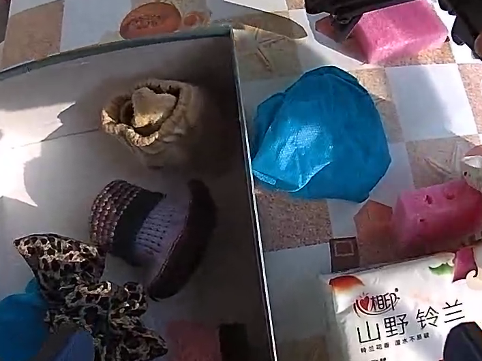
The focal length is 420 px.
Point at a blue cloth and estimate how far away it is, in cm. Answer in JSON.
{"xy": [321, 144], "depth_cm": 24.7}
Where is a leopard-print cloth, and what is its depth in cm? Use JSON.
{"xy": [67, 266], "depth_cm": 23.6}
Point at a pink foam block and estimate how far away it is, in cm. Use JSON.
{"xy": [435, 217], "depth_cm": 24.6}
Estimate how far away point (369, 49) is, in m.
0.29
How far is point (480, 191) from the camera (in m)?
0.24
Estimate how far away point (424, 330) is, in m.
0.21
